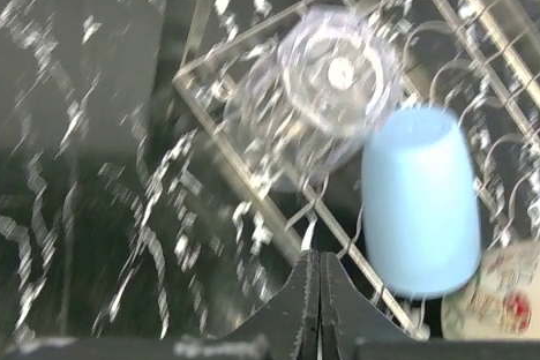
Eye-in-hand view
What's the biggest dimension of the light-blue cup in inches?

Lengthwise, the light-blue cup comes in at around 4.7 inches.

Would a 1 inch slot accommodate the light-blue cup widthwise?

No.

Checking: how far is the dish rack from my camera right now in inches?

From the viewpoint of this photo, the dish rack is 18.0 inches away.

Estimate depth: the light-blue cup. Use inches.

The light-blue cup is at a depth of 10.5 inches.

